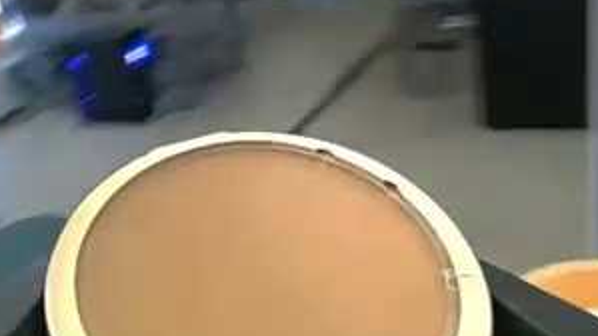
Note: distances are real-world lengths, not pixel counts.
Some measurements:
Operator: Let me check the distance from point column 437, row 219 to point column 389, row 35. A rough figure will do. Spell it out.
Robot: Four hundred nineteen centimetres.
Operator: Compute the depth of point column 131, row 177 in camera coordinates. A rough figure will do. Spell it out.
Robot: Ten centimetres.
Operator: I'd like to know how much farther point column 389, row 35 is than point column 437, row 219 from where the camera is. A rough figure will do. Spell it out.
Robot: Four hundred eight centimetres.
Operator: Which is the far one, point column 547, row 149 or point column 195, row 69?
Robot: Point column 195, row 69.
Operator: the depth at point column 363, row 37? A rough figure will do. Spell it out.
Robot: Four hundred twenty-two centimetres.
